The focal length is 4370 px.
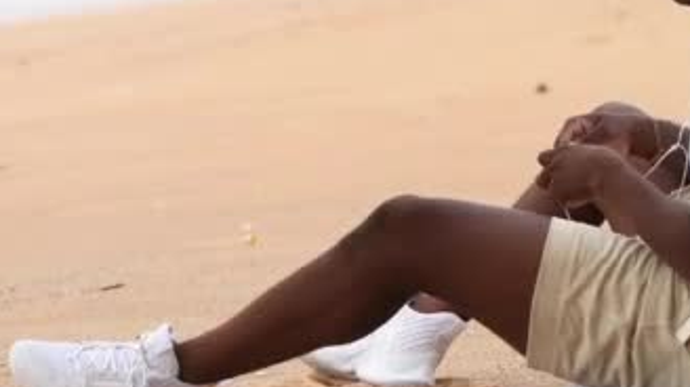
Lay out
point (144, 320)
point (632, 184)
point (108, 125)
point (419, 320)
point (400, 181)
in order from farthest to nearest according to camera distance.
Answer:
point (108, 125) > point (400, 181) > point (144, 320) > point (419, 320) > point (632, 184)

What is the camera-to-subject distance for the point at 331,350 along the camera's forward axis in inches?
386

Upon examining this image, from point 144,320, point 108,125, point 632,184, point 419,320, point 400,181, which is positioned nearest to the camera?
point 632,184

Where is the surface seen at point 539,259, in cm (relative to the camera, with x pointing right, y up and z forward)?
(37, -13, 825)

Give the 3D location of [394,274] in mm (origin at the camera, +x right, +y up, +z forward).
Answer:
(94, -154, 8315)

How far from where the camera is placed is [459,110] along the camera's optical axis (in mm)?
18413

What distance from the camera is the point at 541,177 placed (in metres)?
8.36

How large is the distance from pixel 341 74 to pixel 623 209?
1253cm

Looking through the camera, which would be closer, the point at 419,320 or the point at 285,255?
the point at 419,320

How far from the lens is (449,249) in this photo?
8273 mm

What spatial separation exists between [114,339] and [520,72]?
8.47 meters

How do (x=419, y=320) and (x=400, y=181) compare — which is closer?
(x=419, y=320)

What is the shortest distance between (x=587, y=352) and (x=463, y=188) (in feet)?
24.1

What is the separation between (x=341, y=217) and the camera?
14.8 m

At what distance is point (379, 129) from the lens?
58.7ft

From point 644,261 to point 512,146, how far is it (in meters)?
8.68

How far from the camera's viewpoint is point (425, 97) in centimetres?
1910

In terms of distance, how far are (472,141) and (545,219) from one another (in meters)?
8.88

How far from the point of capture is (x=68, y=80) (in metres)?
21.1

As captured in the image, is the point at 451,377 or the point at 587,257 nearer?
the point at 587,257

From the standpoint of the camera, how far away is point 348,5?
24402 millimetres

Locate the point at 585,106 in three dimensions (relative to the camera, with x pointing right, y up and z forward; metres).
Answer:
(1.01, 0.36, 18.24)

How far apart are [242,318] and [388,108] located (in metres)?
10.3
